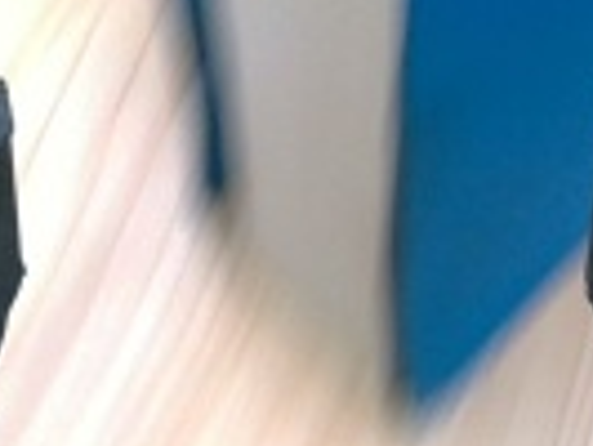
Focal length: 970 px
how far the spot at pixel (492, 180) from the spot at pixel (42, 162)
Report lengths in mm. 114
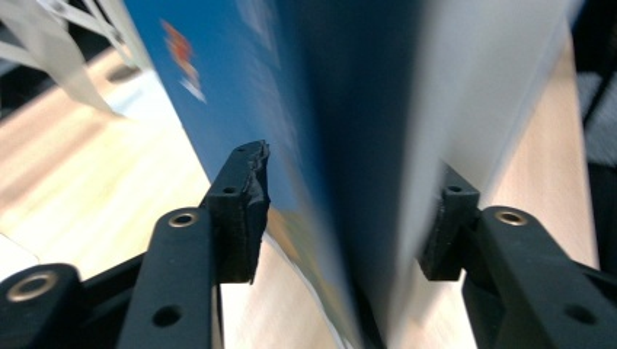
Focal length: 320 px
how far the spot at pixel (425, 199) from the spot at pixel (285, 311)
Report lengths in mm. 139
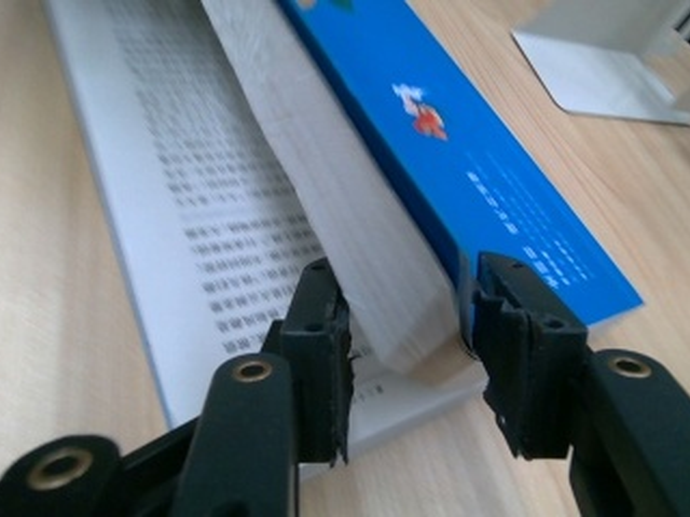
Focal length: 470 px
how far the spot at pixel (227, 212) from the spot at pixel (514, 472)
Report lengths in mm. 138
